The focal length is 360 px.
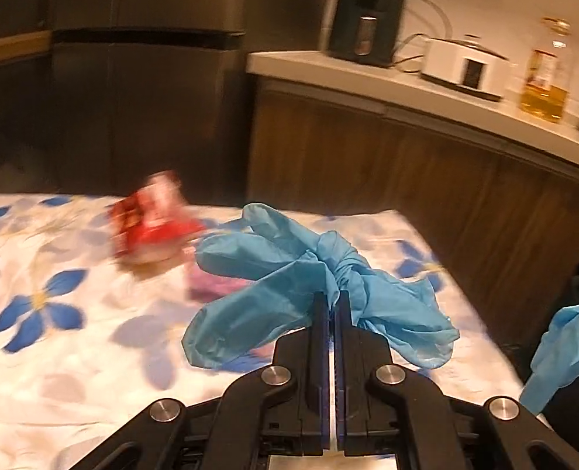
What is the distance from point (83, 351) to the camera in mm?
237

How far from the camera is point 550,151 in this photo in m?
0.642

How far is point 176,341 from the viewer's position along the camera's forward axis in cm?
26.5

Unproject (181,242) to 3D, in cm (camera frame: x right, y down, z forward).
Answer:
(-10.0, 0.7, 32.3)

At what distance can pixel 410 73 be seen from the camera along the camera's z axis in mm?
1005

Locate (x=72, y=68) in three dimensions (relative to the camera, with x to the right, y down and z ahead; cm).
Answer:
(-67.7, -48.7, 86.8)

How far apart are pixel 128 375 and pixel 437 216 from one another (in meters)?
0.785

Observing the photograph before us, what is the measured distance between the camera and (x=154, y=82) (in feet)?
2.581

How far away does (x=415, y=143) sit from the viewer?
77.5 centimetres

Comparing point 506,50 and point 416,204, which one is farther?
point 506,50

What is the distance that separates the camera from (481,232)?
810 mm

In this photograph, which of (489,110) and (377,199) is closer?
(489,110)

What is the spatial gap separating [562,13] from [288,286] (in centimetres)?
145.5

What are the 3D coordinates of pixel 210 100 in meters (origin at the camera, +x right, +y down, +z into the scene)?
(-0.182, -0.298, 0.761)

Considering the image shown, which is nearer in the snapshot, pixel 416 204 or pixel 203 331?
pixel 203 331

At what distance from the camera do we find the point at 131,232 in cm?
30.8

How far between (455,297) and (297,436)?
36.3cm

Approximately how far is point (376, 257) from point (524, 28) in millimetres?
1161

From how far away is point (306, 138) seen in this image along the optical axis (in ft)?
2.838

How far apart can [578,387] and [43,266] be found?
20.90 inches

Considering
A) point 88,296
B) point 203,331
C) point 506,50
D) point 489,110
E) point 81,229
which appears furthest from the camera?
point 506,50

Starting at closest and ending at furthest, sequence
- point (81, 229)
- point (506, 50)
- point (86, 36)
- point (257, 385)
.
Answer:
point (257, 385), point (81, 229), point (86, 36), point (506, 50)

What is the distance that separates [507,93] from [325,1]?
0.744 metres
